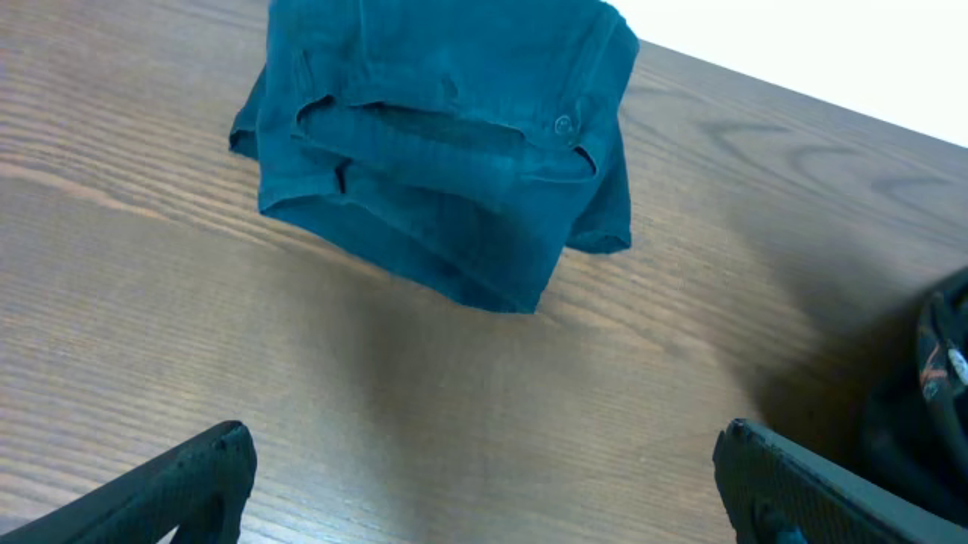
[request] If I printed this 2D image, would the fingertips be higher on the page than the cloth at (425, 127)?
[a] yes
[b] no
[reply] b
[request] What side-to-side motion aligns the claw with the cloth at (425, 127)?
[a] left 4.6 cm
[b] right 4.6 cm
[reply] a
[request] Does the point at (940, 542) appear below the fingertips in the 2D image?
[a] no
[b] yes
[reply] b
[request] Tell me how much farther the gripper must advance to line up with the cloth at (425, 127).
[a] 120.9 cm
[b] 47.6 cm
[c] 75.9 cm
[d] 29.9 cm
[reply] d
